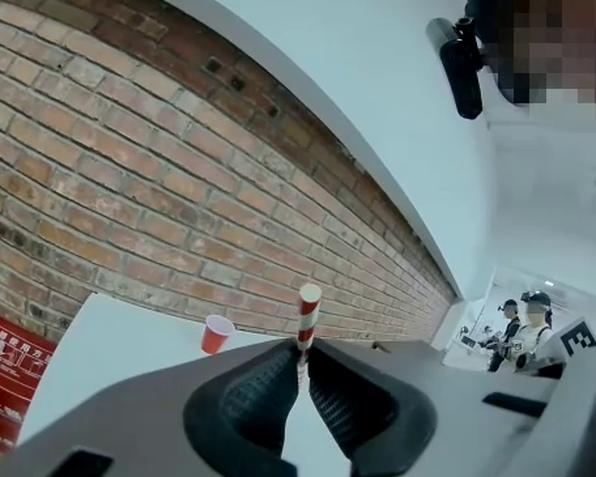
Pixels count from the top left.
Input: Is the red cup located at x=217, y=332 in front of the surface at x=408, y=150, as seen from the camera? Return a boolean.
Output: true
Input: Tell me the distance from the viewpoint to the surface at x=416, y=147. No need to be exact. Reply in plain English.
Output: The depth of the surface at x=416, y=147 is 67 cm.
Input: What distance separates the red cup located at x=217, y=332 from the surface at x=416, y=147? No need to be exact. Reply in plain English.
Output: Straight-line distance, the red cup located at x=217, y=332 to the surface at x=416, y=147: 91 cm.
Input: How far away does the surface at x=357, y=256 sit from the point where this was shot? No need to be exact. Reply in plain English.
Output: The image puts the surface at x=357, y=256 at a depth of 84 cm.
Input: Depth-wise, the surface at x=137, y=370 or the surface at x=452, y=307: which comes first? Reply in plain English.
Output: Between the surface at x=137, y=370 and the surface at x=452, y=307, the one more in the foreground is the surface at x=137, y=370.
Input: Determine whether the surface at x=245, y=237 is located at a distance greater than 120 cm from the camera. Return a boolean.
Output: false
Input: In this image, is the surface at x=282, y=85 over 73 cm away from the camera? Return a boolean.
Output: false
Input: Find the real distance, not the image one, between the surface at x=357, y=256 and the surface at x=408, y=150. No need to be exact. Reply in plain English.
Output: distance from the surface at x=357, y=256 to the surface at x=408, y=150 is roughly 48 cm
